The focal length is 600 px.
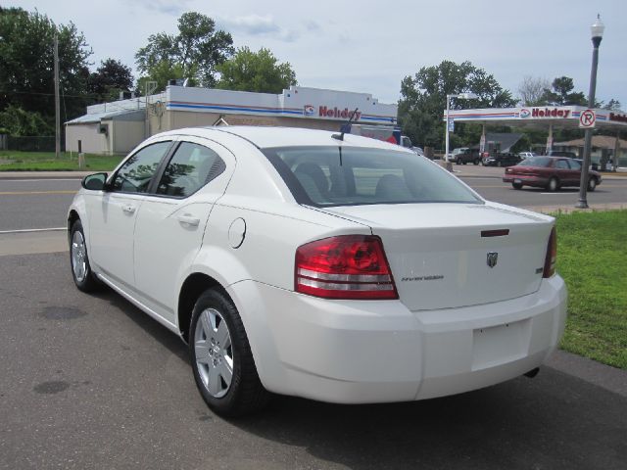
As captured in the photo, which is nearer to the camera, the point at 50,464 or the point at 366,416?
the point at 50,464

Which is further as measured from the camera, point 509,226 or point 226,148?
point 226,148

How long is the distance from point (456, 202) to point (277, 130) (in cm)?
139

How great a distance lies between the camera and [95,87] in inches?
2889

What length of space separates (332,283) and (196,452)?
3.73 ft

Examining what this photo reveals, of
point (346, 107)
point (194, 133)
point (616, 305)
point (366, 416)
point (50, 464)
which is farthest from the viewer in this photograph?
point (346, 107)

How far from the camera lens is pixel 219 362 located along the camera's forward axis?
3.41 metres

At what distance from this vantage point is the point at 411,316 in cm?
284

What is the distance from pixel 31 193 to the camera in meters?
15.6

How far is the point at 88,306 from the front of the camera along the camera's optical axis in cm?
550

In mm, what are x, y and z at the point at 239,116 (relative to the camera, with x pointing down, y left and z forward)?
(-8472, 5265, 42719)

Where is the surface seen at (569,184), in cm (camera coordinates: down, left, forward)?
(-217, -1102, 2581)

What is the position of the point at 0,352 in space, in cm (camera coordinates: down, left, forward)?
(85, 225, 432)

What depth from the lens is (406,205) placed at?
3.47 metres

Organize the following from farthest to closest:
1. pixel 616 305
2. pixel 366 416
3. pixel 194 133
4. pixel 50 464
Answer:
pixel 616 305, pixel 194 133, pixel 366 416, pixel 50 464

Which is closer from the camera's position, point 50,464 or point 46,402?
point 50,464

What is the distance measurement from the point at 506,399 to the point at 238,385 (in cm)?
178

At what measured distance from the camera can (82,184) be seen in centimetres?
567

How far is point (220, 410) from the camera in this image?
11.1ft

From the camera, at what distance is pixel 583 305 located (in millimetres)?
5859

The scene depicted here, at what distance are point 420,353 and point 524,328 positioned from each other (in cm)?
76

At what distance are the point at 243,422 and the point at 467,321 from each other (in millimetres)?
1374

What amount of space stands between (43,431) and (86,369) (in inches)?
34.2
